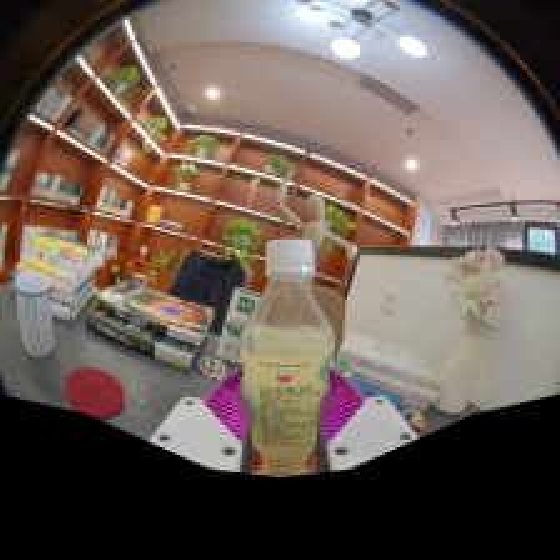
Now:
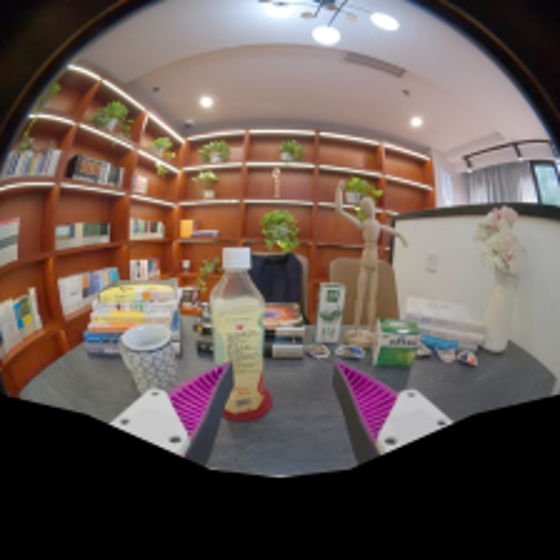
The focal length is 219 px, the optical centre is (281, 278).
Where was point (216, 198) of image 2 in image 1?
[189, 192]
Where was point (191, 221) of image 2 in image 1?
[160, 208]
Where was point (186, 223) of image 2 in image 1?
[154, 209]
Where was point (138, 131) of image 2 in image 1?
[141, 102]
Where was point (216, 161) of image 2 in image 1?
[201, 155]
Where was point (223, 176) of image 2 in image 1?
[204, 172]
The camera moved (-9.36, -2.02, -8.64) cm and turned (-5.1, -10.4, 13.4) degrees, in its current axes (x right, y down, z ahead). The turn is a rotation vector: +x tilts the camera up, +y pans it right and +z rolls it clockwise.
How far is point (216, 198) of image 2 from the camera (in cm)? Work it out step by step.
In image 1: (189, 192)
Lens distortion: too large to triangulate
Depth ~ 230.6 cm
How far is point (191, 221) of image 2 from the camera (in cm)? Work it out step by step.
In image 1: (160, 208)
Lens distortion: too large to triangulate
Depth ~ 236.3 cm
